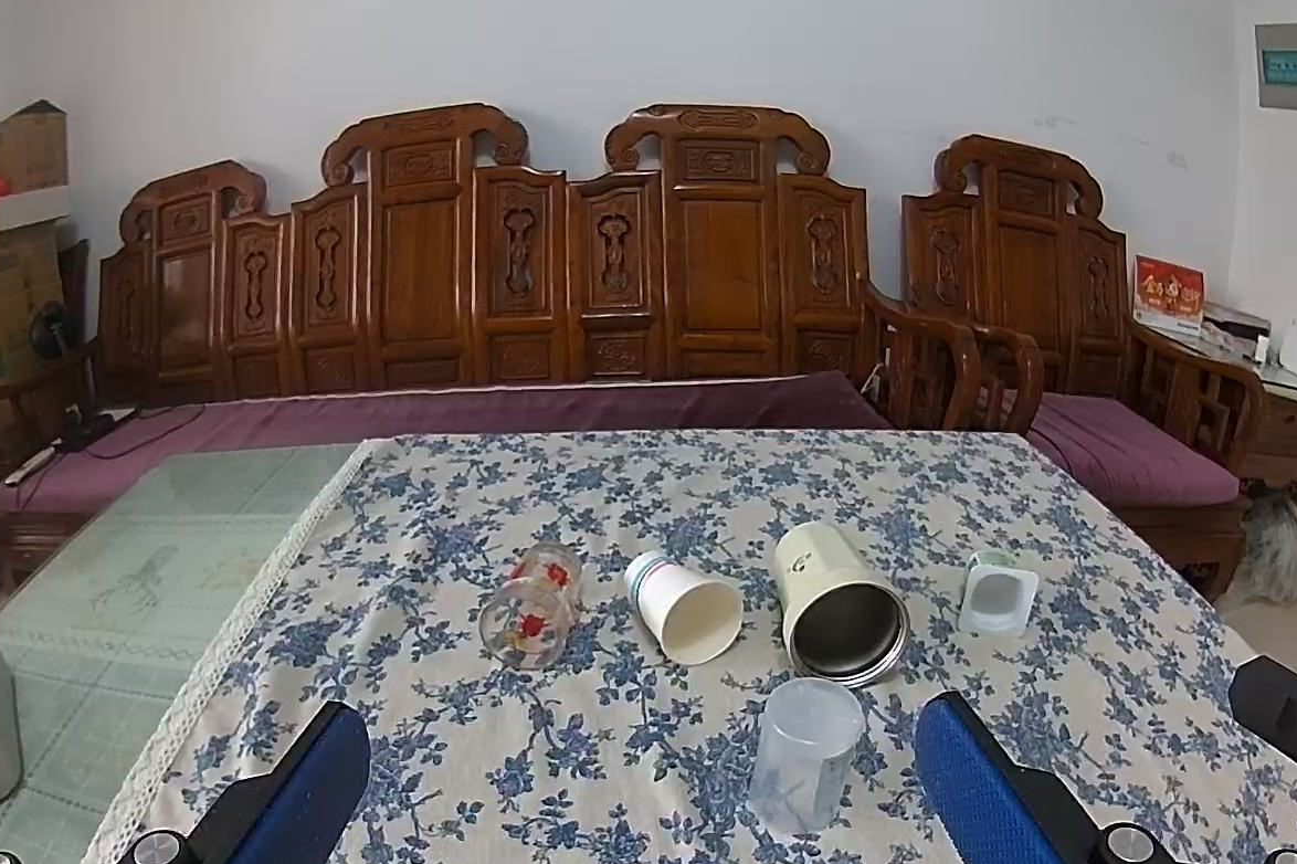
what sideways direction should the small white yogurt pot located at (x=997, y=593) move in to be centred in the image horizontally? left
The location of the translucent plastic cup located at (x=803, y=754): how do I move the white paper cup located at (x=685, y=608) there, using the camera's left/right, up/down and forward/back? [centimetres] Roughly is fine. 5 right, 6 down, 16 back
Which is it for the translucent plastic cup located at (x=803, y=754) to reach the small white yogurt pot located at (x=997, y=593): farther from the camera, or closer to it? farther
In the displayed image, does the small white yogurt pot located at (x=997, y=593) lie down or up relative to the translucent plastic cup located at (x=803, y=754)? up
